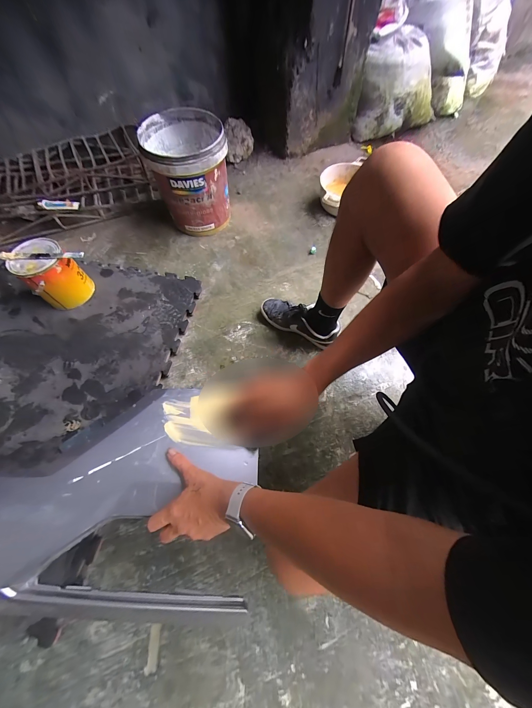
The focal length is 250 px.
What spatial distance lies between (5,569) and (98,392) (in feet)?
1.464

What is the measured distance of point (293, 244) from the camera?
3.445 feet

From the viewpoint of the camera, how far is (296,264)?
1.000 m

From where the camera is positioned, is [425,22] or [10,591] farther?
[425,22]

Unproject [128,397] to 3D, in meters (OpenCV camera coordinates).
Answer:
(-0.413, 0.132, 0.743)

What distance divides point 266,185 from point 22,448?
4.633 ft

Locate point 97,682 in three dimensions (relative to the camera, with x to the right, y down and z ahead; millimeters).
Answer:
(-343, 668, 503)

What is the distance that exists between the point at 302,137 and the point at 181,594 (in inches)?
70.70

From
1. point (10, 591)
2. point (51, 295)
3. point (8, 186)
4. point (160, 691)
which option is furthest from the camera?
point (8, 186)

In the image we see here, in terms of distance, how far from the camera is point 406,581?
185 millimetres

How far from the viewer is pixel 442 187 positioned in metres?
0.362

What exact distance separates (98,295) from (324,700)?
123.9 cm

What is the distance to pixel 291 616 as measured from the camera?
0.538m

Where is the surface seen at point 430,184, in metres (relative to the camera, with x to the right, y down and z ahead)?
(0.243, -0.250, 0.364)

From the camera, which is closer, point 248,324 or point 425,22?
point 248,324

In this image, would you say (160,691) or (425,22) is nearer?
(160,691)

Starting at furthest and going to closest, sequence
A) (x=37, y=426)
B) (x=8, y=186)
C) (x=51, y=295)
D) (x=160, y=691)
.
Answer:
1. (x=8, y=186)
2. (x=51, y=295)
3. (x=37, y=426)
4. (x=160, y=691)

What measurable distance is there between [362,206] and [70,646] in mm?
1061

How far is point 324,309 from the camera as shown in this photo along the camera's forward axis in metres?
0.769

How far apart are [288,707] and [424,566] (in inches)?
23.99

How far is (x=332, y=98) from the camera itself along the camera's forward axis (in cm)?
120.7

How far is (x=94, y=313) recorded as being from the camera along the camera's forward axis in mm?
876

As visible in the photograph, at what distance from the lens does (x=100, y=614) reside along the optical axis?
1.257ft
